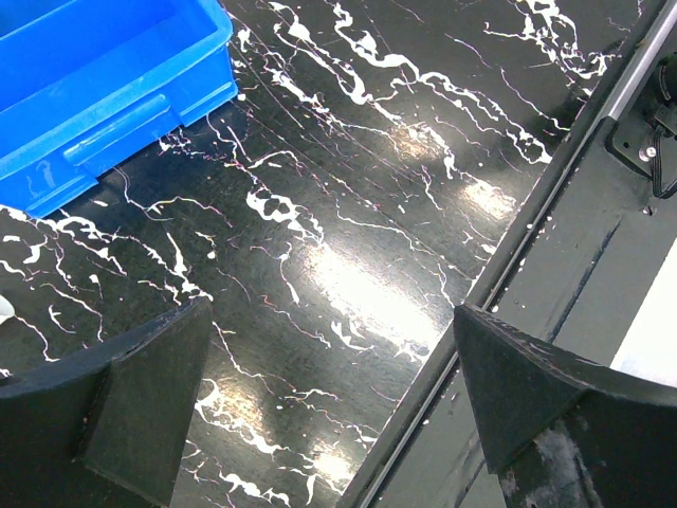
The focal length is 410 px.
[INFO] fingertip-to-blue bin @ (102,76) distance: 0.311 m
